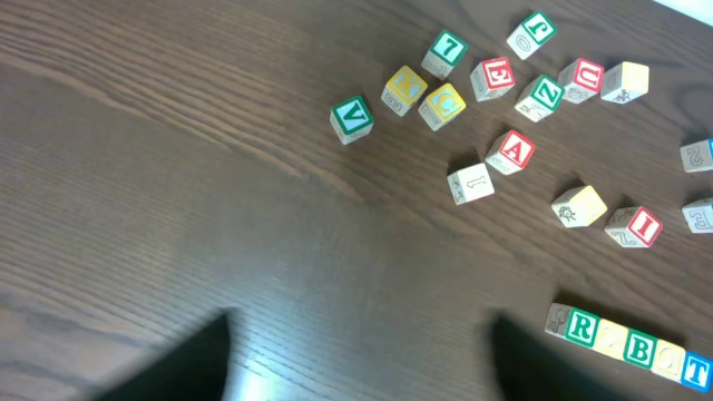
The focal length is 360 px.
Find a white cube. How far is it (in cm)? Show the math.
Pixel: (469, 182)
Edge pixels: (451, 190), (489, 177)
Span in pixels = sqrt((489 - 451)^2 + (190 - 177)^2) = 40 px
Physical span ≈ 3.7 cm
Depth = focal length * physical span / span in pixels = 360 * 3.7 / 40 = 33.3 cm
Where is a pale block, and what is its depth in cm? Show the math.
Pixel: (577, 206)
Edge pixels: (567, 192), (591, 223)
Span in pixels = sqrt((591 - 567)^2 + (223 - 192)^2) = 39 px
Physical span ≈ 3.6 cm
Depth = focal length * physical span / span in pixels = 360 * 3.6 / 39 = 33.2 cm
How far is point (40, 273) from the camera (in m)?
0.311
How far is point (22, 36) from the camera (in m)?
0.336
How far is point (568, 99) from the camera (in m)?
0.391
